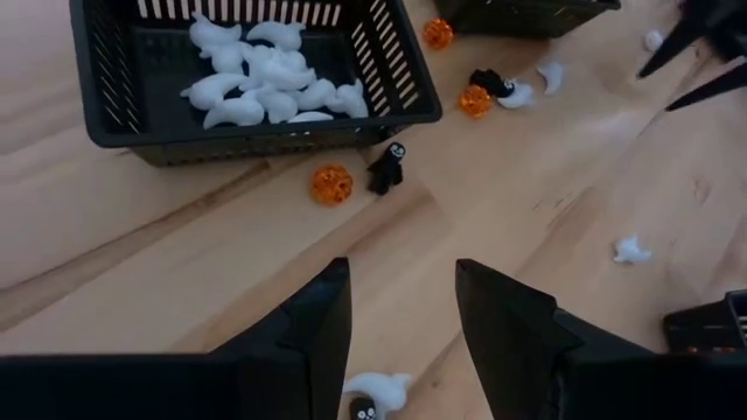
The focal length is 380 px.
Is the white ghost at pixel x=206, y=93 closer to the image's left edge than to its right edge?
yes
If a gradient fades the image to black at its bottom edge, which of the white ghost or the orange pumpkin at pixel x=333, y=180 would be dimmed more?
the orange pumpkin
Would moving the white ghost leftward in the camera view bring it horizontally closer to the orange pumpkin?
no
